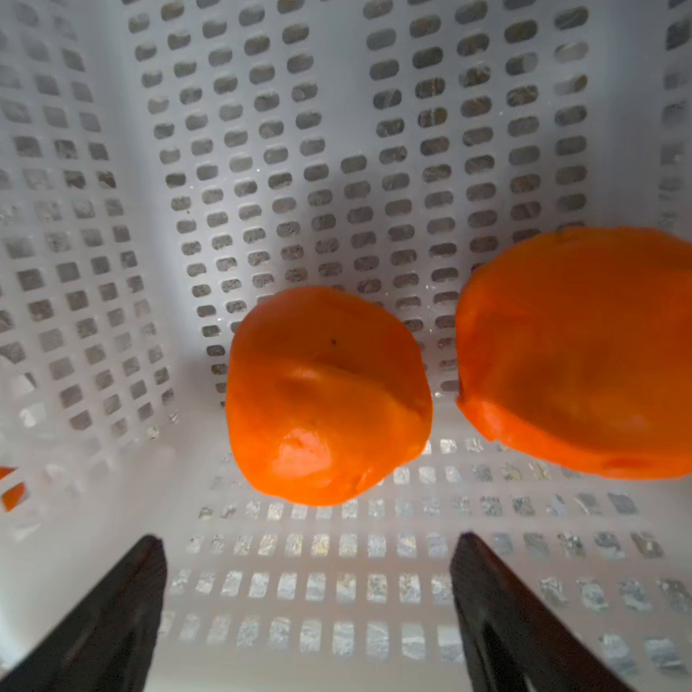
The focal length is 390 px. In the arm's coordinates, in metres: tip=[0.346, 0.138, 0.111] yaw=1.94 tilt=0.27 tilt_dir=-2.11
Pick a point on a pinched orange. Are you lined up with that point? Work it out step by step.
Pinched orange: pixel (327, 387)
Spot straight below the gripper: (330, 488)
Offset right in the image ≈ -0.001 m
Offset up in the image ≈ 0.030 m
Image right, in the arm's axes = (cos(yaw), sin(yaw)) = (cos(1.94), sin(1.94)) = (-0.361, 0.933)
Image up, in the arm's axes = (-sin(yaw), cos(yaw)) = (-0.933, -0.361)
Move = offset right × image right + offset up × image up = -0.001 × (-0.361, 0.933) + 0.030 × (-0.933, -0.361) = (-0.028, -0.012) m
New position = tip + move = (0.346, 0.138) + (-0.028, -0.012) = (0.318, 0.126) m
Length of the move = √((-0.028)² + (-0.012)²) = 0.030 m
Lined up (within 0.02 m)? 0.030 ≥ 0.02, so no
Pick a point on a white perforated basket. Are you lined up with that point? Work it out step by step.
White perforated basket: pixel (61, 176)
Spot straight below the gripper: (330, 488)
Offset right in the image ≈ -0.110 m
Offset up in the image ≈ 0.091 m
Image right, in the arm's axes = (cos(yaw), sin(yaw)) = (cos(1.94), sin(1.94)) = (-0.361, 0.933)
Image up, in the arm's axes = (-sin(yaw), cos(yaw)) = (-0.933, -0.361)
Move = offset right × image right + offset up × image up = -0.110 × (-0.361, 0.933) + 0.091 × (-0.933, -0.361) = (-0.045, -0.135) m
New position = tip + move = (0.346, 0.138) + (-0.045, -0.135) = (0.301, 0.003) m
Length of the move = √((-0.045)² + (-0.135)²) = 0.142 m
Lined up (within 0.02 m)? 0.142 ≥ 0.02, so no
